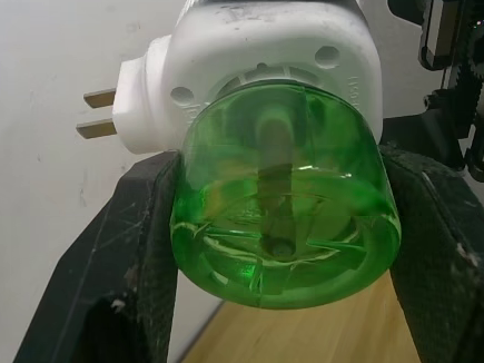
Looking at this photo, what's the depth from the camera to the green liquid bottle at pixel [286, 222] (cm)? About 7.8 cm.
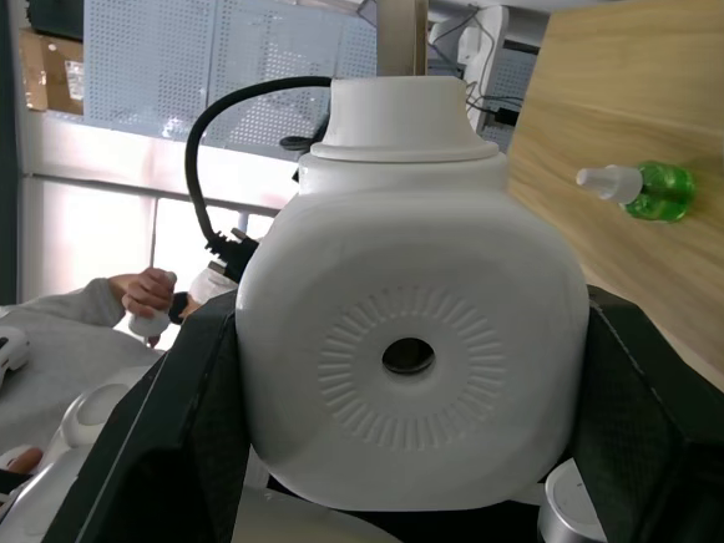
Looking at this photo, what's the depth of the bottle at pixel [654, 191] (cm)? About 37.2 cm.
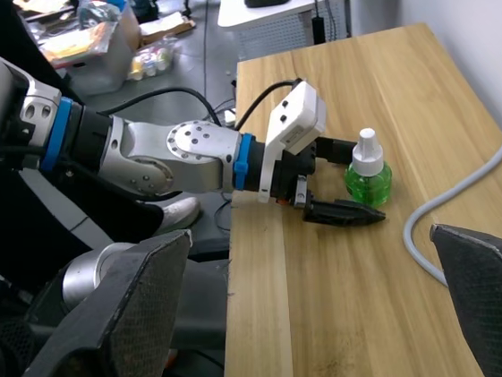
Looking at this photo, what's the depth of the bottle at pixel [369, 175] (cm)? About 35.6 cm.
